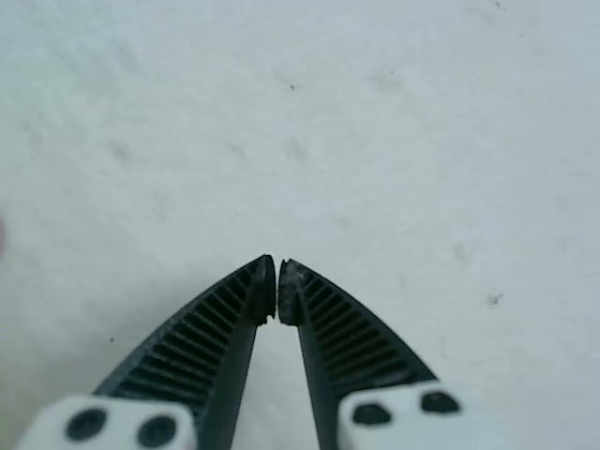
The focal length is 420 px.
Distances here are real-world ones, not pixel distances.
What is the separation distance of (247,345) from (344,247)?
69mm

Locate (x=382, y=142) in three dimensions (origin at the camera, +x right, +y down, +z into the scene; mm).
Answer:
(37, -32, 179)

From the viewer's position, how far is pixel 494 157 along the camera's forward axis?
0.186 meters

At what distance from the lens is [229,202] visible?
0.163 metres

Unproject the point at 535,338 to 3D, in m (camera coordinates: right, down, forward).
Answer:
(0.097, 0.049, 0.172)

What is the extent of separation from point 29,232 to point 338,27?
146mm

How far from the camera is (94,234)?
6.02 inches

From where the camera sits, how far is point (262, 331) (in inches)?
5.94

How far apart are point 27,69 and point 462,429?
0.181 m

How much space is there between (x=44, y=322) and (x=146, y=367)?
77 mm

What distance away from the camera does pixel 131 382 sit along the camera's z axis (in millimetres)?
85

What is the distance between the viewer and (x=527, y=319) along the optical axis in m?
0.174

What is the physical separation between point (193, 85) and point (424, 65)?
100 millimetres

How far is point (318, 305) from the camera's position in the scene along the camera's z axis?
11.0 cm

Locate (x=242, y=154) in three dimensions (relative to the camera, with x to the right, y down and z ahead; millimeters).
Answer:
(-21, -25, 168)

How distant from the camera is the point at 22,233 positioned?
0.148 meters

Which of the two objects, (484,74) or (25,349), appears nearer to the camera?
(25,349)

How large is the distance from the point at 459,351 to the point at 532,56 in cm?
13.9

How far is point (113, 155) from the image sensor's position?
0.160 m
